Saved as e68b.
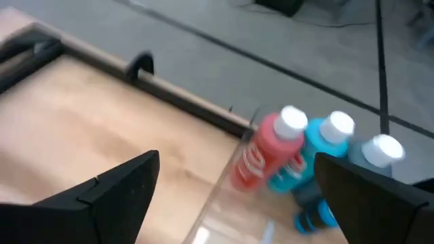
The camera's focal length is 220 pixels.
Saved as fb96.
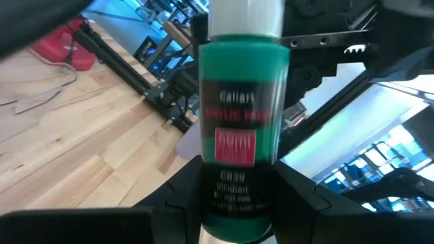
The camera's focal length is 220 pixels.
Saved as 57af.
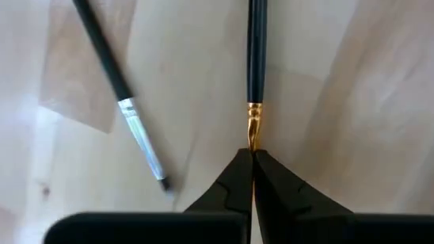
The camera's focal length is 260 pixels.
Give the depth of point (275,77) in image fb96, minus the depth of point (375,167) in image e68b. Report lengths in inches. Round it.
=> -6
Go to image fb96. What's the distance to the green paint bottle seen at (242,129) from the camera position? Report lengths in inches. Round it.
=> 3
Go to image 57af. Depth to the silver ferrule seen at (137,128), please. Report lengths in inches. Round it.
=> 5
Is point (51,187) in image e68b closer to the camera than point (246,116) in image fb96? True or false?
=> False
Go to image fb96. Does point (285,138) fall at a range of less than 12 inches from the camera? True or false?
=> False
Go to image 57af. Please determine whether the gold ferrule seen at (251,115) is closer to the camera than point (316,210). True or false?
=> False
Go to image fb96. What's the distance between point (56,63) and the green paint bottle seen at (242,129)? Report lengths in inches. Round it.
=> 23
